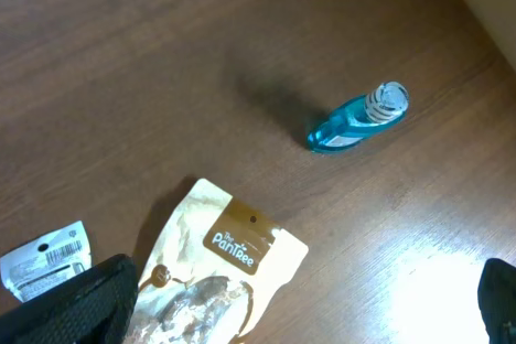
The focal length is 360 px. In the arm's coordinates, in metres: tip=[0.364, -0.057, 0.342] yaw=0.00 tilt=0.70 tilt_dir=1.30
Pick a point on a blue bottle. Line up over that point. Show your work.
Blue bottle: pixel (372, 111)
Going straight down, the gripper lands at: (244, 241)
Offset right in the picture ≈ 0.103 m
Offset up in the picture ≈ 0.119 m
Picture right, in the arm's axes = (cos(yaw), sin(yaw)) = (cos(0.00), sin(0.00)) = (1.000, 0.000)
Picture up, in the arm's axes = (-sin(yaw), cos(yaw)) = (0.000, 1.000)
Move = offset right × picture right + offset up × picture up = 0.103 × (1.000, 0.000) + 0.119 × (0.000, 1.000) = (0.103, 0.119) m
New position = tip + move = (0.364, -0.057) + (0.103, 0.119) = (0.467, 0.062) m
Length of the move = √(0.103² + 0.119²) = 0.157 m
Lined up to begin with (within 0.02 m)? 0.157 ≥ 0.02, so no
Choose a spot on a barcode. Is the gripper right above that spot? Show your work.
Barcode: pixel (71, 248)
Going straight down, the gripper lands at: (244, 241)
Offset right in the picture ≈ -0.181 m
Offset up in the picture ≈ -0.010 m
Picture right, in the arm's axes = (cos(yaw), sin(yaw)) = (cos(0.00), sin(0.00)) = (1.000, 0.000)
Picture up, in the arm's axes = (-sin(yaw), cos(yaw)) = (0.000, 1.000)
Move = offset right × picture right + offset up × picture up = -0.181 × (1.000, 0.000) + (-0.010) × (0.000, 1.000) = (-0.181, -0.010) m
New position = tip + move = (0.364, -0.057) + (-0.181, -0.010) = (0.183, -0.067) m
Length of the move = √((-0.181)² + (-0.010)²) = 0.181 m
Lined up (within 0.02 m)? 0.181 ≥ 0.02, so no
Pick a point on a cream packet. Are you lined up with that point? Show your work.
Cream packet: pixel (225, 257)
Going straight down, the gripper lands at: (244, 241)
Offset right in the picture ≈ -0.020 m
Offset up in the picture ≈ -0.017 m
Picture right, in the arm's axes = (cos(yaw), sin(yaw)) = (cos(0.00), sin(0.00)) = (1.000, 0.000)
Picture up, in the arm's axes = (-sin(yaw), cos(yaw)) = (0.000, 1.000)
Move = offset right × picture right + offset up × picture up = -0.020 × (1.000, 0.000) + (-0.017) × (0.000, 1.000) = (-0.020, -0.017) m
New position = tip + move = (0.364, -0.057) + (-0.020, -0.017) = (0.344, -0.074) m
Length of the move = √((-0.020)² + (-0.017)²) = 0.026 m
Lined up (within 0.02 m)? 0.026 ≥ 0.02, so no
